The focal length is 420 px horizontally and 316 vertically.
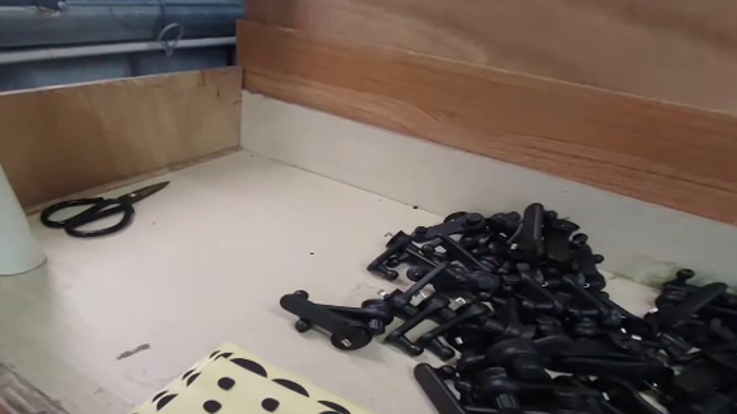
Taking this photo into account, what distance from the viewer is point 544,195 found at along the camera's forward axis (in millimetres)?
595

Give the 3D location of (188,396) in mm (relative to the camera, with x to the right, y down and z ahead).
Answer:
(-136, 188, 266)

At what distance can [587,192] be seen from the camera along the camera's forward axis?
57.7cm

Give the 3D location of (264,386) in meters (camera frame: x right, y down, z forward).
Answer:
(-0.080, 0.186, 0.288)

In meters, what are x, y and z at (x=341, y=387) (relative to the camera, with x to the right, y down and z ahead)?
(-0.019, 0.196, 0.311)

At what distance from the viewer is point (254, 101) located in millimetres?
744

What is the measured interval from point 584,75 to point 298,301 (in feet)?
1.386

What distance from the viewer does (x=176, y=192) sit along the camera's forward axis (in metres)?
0.587

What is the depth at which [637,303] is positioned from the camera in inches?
20.68

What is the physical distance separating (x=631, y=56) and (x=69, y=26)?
0.632 meters

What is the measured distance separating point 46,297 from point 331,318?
0.282m

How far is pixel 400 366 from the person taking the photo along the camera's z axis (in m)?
0.352

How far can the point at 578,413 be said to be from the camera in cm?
28.4

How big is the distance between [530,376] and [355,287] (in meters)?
0.219

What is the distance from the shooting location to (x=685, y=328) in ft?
1.602

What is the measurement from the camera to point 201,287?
410 mm
